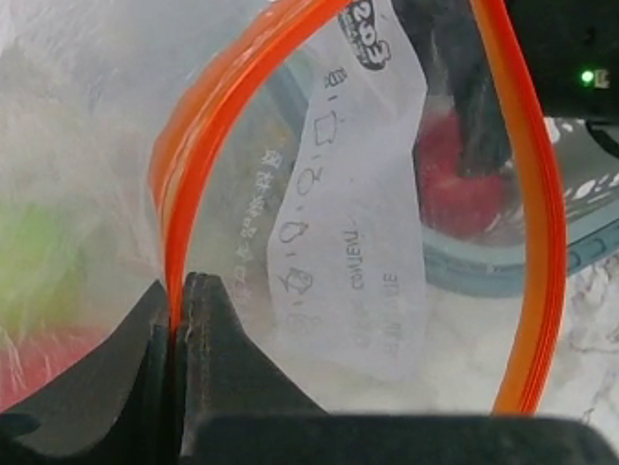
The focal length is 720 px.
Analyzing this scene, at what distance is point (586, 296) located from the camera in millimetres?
509

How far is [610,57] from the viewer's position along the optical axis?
243mm

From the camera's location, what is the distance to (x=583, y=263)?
287 mm

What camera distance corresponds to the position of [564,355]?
486mm

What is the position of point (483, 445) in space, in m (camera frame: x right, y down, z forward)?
(0.008, 0.010, 0.034)

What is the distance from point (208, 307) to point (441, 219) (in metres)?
0.165

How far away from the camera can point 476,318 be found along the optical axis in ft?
1.525

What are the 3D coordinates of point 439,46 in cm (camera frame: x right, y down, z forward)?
(4.5, -6.5, 25.6)

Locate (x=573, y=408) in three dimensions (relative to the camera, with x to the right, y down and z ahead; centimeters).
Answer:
(16.3, 10.9, 47.5)

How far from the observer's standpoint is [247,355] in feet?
0.325

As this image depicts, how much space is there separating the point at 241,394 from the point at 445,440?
2.11 inches

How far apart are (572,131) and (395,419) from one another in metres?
0.382

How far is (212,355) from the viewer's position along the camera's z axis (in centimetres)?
9.8

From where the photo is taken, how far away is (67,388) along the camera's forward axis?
8.5cm

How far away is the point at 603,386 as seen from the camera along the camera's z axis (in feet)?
1.607

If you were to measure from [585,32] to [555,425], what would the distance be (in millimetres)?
238

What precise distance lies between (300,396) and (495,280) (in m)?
0.192
